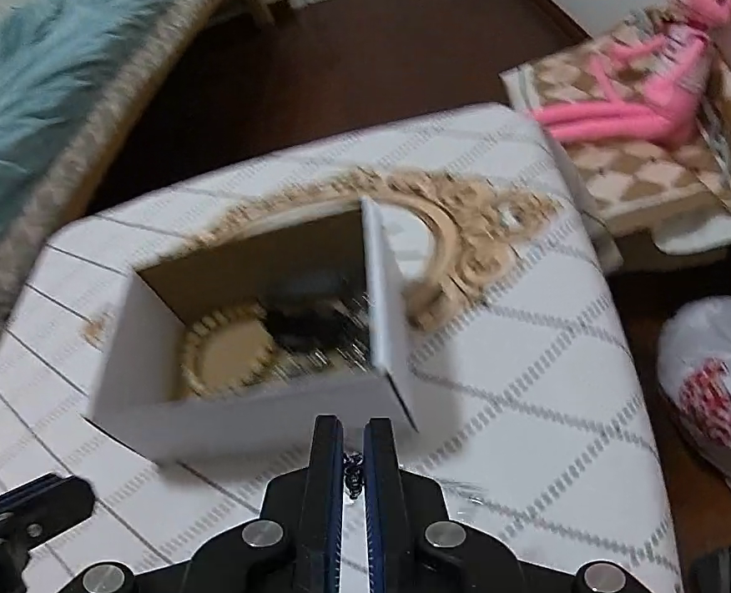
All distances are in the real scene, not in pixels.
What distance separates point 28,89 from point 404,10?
approximately 1508 mm

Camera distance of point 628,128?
approximately 668 mm

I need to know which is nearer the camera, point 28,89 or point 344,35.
point 28,89

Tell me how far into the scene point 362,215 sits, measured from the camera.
approximately 303 mm

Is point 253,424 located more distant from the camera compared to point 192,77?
no

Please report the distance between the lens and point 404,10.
approximately 1783 mm

